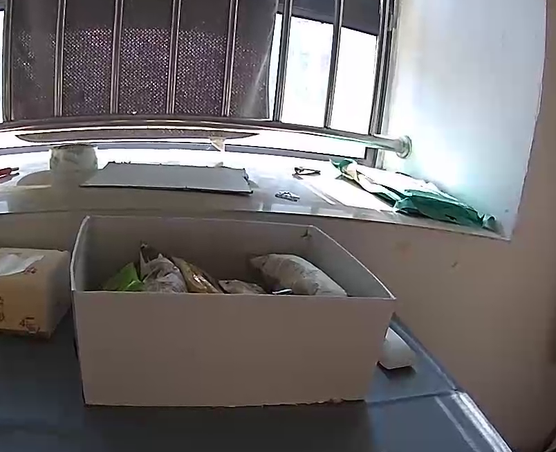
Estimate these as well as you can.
(1) Distance from camera to the white cardboard box @ (x=229, y=347): does it exceed 21 inches?
Solution: Nope.
(2) Tell me the distance between the surface at (x=481, y=25) and the windowsill @ (x=133, y=196).
Solution: 32.6 inches.
(3) Say how far the white cardboard box @ (x=229, y=347) is from the tissue pack @ (x=5, y=300).
Solution: 10.4 inches.
(4) From the camera's point of view, which is nearer: the windowsill @ (x=133, y=196) or the surface at (x=10, y=419)?
Solution: The surface at (x=10, y=419).
(5) Is the distance from the camera to the surface at (x=481, y=25) greater than the distance to the surface at (x=14, y=338)?
Solution: Yep.
(6) Now determine: the surface at (x=303, y=185) or the tissue pack @ (x=5, y=300), which is farther from the camera?
Solution: The surface at (x=303, y=185).
